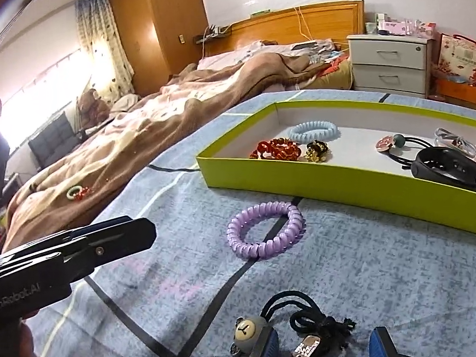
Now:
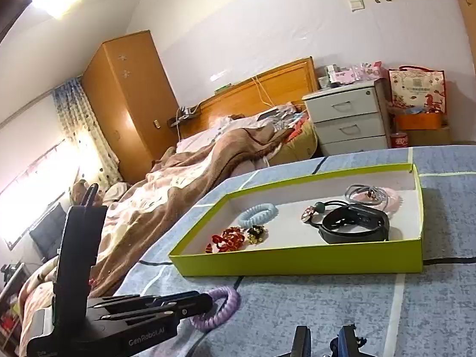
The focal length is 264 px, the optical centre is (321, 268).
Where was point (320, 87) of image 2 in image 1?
[366, 32]
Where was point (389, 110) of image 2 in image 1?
[433, 72]
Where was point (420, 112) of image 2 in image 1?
[464, 82]
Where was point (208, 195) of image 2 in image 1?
[240, 106]
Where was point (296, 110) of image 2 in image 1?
[335, 48]
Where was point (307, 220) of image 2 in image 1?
[384, 150]
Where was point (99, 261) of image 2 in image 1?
[97, 168]
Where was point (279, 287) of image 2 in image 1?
[357, 221]
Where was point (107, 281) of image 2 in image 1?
[103, 190]
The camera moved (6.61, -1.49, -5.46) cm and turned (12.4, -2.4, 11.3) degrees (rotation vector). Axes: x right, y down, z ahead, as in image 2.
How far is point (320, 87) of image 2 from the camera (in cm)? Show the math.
Same point in image 1: (366, 32)
Lens distortion: too large to triangulate
Depth ≈ 146.8 cm
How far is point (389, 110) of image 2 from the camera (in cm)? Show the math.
Same point in image 1: (433, 72)
Lens distortion: too large to triangulate
Depth ≈ 133.0 cm
